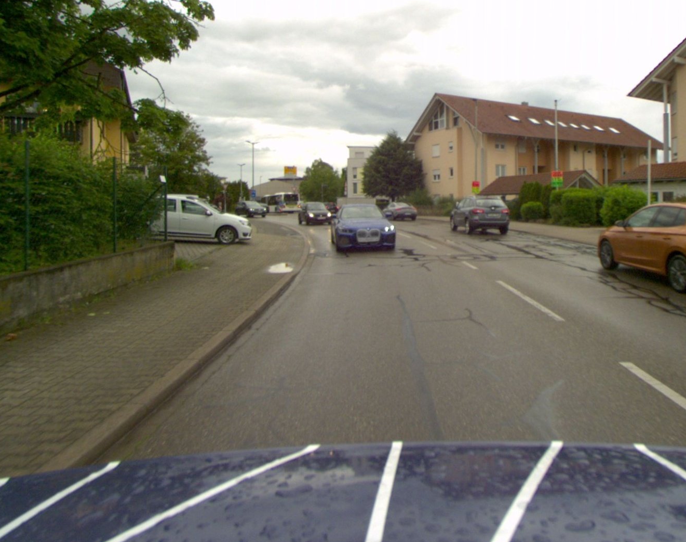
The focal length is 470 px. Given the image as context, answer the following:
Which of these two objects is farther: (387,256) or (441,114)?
(441,114)

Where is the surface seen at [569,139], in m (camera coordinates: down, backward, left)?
(-13.74, -46.10, -24.16)

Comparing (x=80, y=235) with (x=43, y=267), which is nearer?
(x=43, y=267)

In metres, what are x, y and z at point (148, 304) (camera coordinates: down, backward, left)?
(0.47, -8.19, 3.05)

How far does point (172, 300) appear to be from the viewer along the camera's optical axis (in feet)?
27.5

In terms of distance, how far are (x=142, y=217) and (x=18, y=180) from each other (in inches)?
182

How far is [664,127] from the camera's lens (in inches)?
1006

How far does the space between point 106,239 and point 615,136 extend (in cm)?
5756

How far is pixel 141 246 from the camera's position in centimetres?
923

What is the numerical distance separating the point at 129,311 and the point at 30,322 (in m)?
1.49

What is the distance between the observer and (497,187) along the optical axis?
119ft

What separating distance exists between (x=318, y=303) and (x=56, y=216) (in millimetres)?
3933

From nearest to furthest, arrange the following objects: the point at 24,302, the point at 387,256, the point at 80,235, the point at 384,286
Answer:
1. the point at 24,302
2. the point at 80,235
3. the point at 384,286
4. the point at 387,256

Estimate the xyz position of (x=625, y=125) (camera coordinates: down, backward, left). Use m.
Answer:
(-19.10, -56.89, -37.79)

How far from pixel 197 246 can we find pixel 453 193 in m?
36.7

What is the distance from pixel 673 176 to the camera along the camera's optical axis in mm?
21133

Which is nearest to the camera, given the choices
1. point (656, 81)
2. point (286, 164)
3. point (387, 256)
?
point (387, 256)

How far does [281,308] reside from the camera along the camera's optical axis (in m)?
7.88

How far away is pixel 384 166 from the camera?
50774mm

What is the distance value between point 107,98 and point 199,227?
546 cm

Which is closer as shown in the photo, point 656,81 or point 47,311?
point 47,311

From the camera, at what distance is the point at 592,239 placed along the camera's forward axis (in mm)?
16927

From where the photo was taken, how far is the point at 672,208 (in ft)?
63.1
